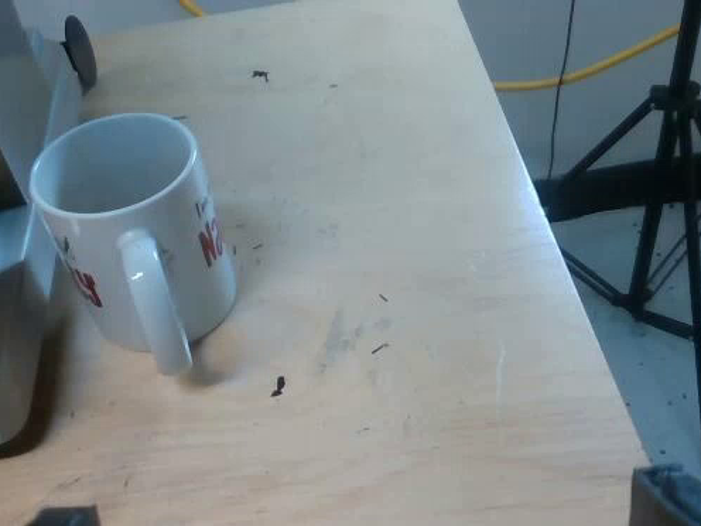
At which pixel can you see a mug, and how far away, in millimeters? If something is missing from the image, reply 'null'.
<127, 228>, 398 mm
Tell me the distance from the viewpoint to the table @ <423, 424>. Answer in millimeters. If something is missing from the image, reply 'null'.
I'd estimate 414 mm.
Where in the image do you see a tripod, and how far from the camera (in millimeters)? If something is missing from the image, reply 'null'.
<694, 252>, 1199 mm
